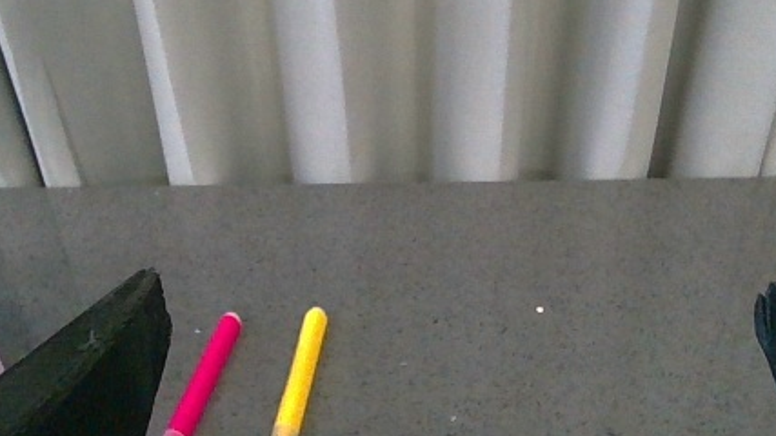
In the pointing direction, the distance still to close between the jaws and the pink pen at x=184, y=422 is 20 centimeters.
The alignment correction needed for the pink pen at x=184, y=422 in the end effector's frame is 13 centimeters to the left and 29 centimeters down.
